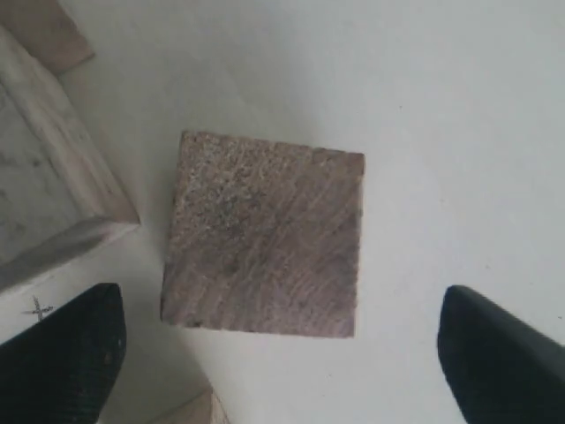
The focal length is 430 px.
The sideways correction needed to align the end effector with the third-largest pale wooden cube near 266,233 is 0.3 cm left.
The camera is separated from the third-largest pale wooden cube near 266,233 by 11.3 cm.
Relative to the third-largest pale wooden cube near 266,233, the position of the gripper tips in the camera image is lower.
